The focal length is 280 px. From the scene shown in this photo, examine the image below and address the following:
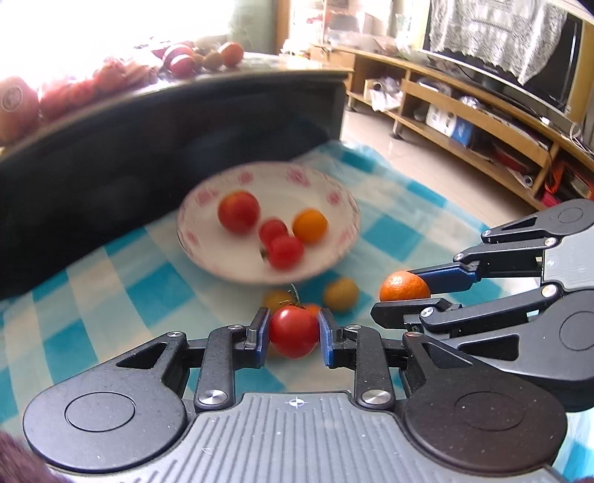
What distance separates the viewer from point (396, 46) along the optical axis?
43.70 inches

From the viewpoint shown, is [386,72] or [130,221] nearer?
[130,221]

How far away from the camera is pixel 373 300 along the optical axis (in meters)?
0.24

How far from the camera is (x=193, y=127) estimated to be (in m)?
0.28

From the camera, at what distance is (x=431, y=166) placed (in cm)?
104.9

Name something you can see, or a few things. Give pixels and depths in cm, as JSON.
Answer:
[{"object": "red tomato", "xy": [293, 331], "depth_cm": 13.6}]

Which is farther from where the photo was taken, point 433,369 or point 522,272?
point 522,272

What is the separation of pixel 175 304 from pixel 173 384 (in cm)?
17.3

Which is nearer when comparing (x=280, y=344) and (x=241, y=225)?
(x=280, y=344)

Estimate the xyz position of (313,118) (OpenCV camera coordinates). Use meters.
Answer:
(0.025, -0.194, 0.373)

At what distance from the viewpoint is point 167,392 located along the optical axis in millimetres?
55

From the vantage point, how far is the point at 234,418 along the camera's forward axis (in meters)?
0.05

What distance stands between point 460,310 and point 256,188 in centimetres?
27.2

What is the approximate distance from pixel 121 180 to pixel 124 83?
0.12 m

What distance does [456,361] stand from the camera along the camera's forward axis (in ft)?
0.23

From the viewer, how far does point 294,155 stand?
15.67 inches

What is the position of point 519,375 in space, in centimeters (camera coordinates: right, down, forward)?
(7.0, 3.9, 5.9)

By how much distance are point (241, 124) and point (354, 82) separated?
1.37 metres
